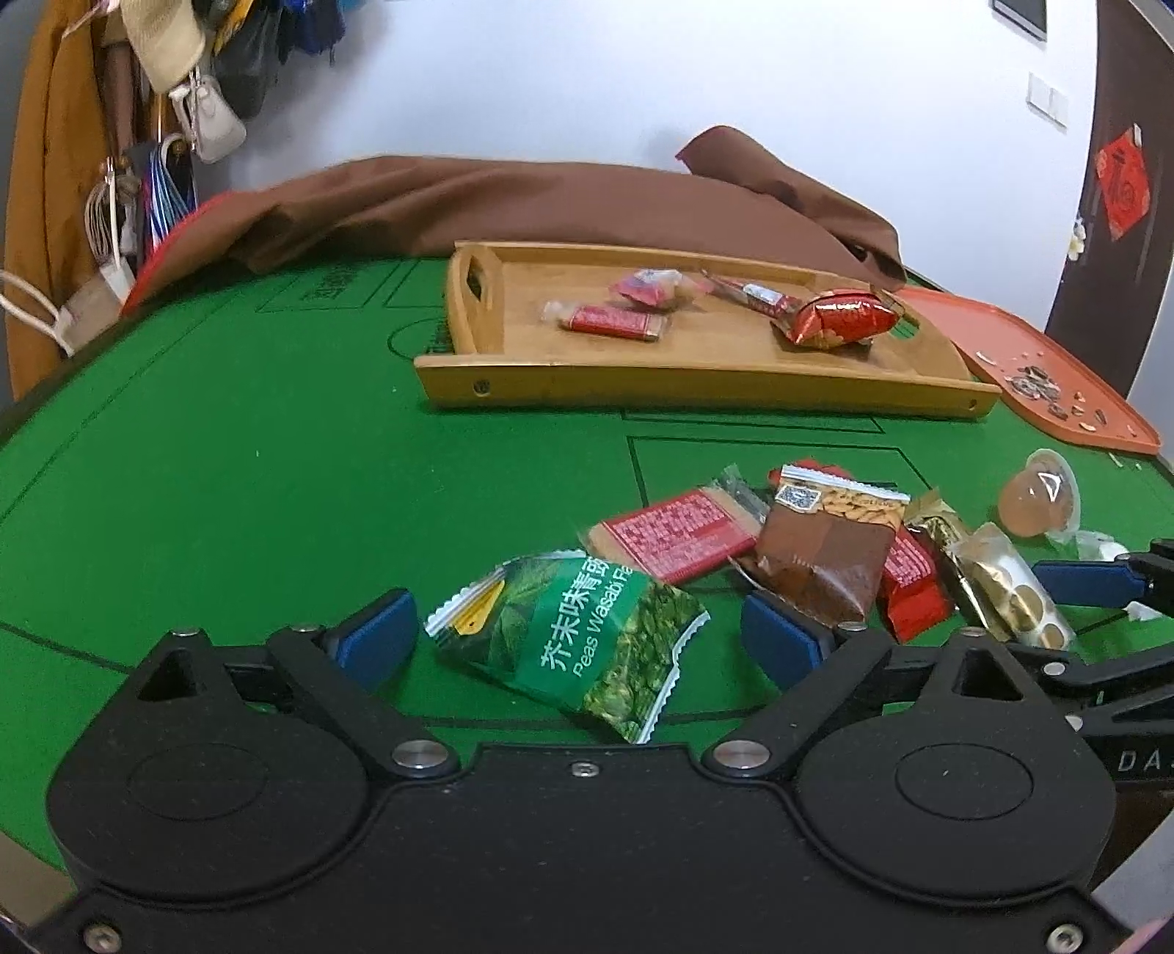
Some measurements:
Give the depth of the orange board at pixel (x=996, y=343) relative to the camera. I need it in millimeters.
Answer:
approximately 484 mm
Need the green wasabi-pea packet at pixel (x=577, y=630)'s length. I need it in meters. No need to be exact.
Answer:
approximately 0.06 m
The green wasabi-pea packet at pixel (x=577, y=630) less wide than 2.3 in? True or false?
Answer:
true
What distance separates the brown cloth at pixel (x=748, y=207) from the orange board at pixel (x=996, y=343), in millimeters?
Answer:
approximately 335 mm
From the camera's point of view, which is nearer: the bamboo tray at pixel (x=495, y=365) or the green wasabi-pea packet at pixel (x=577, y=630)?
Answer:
the green wasabi-pea packet
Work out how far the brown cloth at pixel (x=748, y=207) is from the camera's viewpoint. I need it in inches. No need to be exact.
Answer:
approximately 23 in
